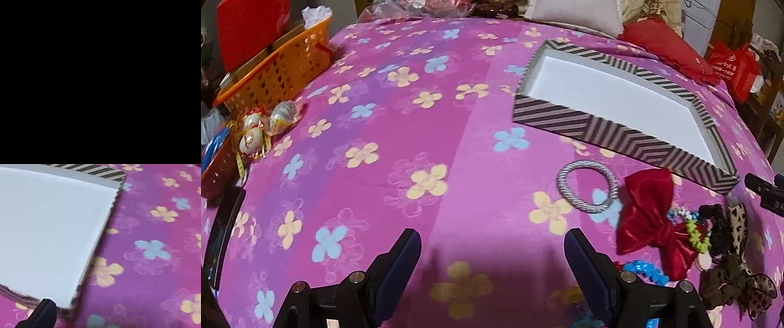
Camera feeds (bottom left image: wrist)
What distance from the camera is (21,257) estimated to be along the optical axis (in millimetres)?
195

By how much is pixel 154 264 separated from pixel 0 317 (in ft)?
0.58

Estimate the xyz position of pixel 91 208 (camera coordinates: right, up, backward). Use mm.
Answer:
(-13, 52, -257)

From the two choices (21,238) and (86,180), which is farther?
(86,180)

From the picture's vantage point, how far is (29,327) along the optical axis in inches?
3.21

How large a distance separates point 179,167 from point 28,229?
1.281 ft

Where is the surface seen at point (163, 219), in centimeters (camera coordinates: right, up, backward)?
(9.4, 4.0, -26.3)

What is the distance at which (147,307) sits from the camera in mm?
172

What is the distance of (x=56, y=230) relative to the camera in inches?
8.88

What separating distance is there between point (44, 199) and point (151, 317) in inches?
8.35

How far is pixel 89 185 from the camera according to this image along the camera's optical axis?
29.4cm

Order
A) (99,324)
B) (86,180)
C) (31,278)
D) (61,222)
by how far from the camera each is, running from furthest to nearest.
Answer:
(86,180), (61,222), (31,278), (99,324)

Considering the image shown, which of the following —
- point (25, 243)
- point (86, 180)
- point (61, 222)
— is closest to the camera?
point (25, 243)

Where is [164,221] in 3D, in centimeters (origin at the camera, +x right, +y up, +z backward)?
(9.3, 3.6, -26.1)

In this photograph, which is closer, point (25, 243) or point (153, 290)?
point (153, 290)

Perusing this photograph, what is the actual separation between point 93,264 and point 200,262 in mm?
138

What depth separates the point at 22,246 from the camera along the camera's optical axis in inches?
8.05

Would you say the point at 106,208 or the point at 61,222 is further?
the point at 106,208

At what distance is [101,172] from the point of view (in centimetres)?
28.0

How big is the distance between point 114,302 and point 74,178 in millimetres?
217

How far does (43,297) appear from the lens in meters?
0.17

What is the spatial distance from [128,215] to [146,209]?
1.48 inches

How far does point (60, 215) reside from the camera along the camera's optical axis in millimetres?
242
